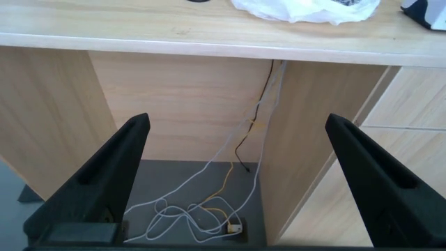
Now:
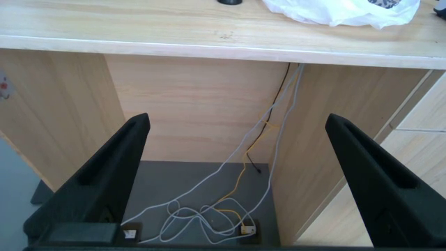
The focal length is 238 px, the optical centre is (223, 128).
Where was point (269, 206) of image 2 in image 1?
[256, 205]
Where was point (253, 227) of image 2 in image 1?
[239, 226]
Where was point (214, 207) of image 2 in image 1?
[201, 205]
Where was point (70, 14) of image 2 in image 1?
[32, 10]
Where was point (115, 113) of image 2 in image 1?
[102, 112]
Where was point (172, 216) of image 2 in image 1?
[159, 214]
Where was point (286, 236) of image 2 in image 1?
[271, 235]
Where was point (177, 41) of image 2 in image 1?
[132, 36]
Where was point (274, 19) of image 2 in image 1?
[237, 16]
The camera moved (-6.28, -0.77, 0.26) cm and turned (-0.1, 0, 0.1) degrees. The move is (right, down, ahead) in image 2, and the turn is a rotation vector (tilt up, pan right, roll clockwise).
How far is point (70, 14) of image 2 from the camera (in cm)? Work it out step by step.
Same point in image 1: (32, 10)
Lens distortion: small
Without the rotation = (32, 10) rotated by (0.1, 0, -0.1) degrees = (32, 10)
Parallax in x = 32 - 70 = -38 px
Pixels from centre = 32 - 223 = -191 px
Depth = (focal length × move right - pixels from centre × move ahead) / parallax = (238 × (-6.28) - (-191) × 0.26) / (-38) = (-1494.64 - (-49.66)) / (-38) = -1444.98 / (-38) = 38.0 cm
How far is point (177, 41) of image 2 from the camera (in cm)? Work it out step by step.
Same point in image 1: (132, 36)
Lens distortion: small
Without the rotation = (132, 36) rotated by (0.1, 0, -0.1) degrees = (132, 36)
Parallax in x = 132 - 177 = -45 px
Pixels from centre = 132 - 223 = -91 px
Depth = (focal length × move right - pixels from centre × move ahead) / parallax = (238 × (-6.28) - (-91) × 0.26) / (-45) = (-1494.64 - (-23.66)) / (-45) = -1470.98 / (-45) = 32.7 cm
